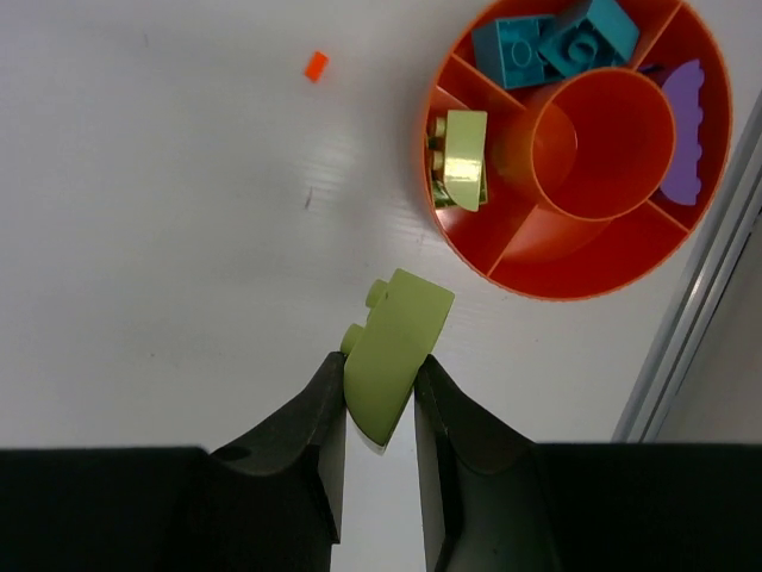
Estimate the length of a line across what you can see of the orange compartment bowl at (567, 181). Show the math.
Physical span: about 14.7 cm
Opposite edges: (416, 150), (728, 150)
Span in the image = 728 - 416 = 312 px
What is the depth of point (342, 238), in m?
0.316
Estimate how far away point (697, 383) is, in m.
0.374
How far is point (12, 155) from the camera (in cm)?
29.1
